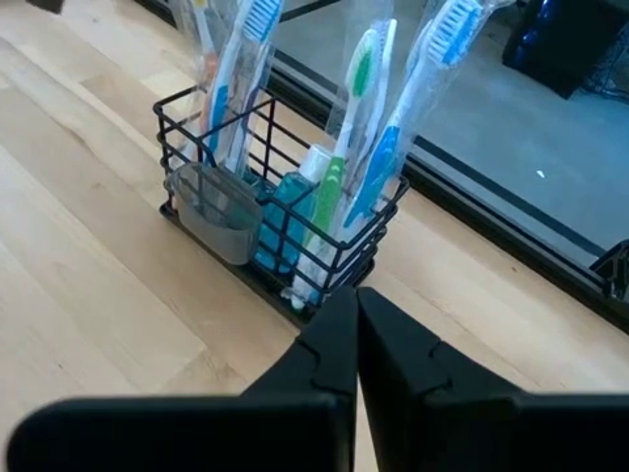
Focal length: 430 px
depth to point (490, 25): 282.0 centimetres
camera distance difference point (528, 36) vs point (36, 317): 209.4 centimetres
point (21, 164) range from camera: 34.1 centimetres
point (481, 114) camera distance: 211.5 centimetres
range to point (150, 390): 25.4 centimetres
range point (481, 114) to point (528, 36): 68.5 centimetres
